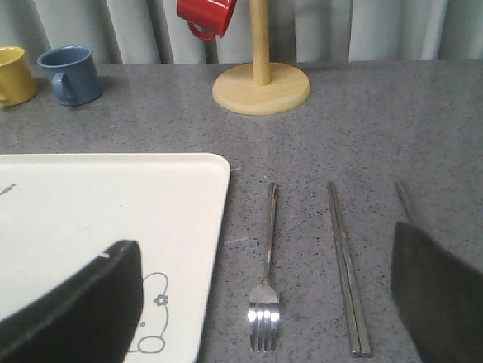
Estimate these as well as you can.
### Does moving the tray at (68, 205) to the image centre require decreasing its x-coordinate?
no

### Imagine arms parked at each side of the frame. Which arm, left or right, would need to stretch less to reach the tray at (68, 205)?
left

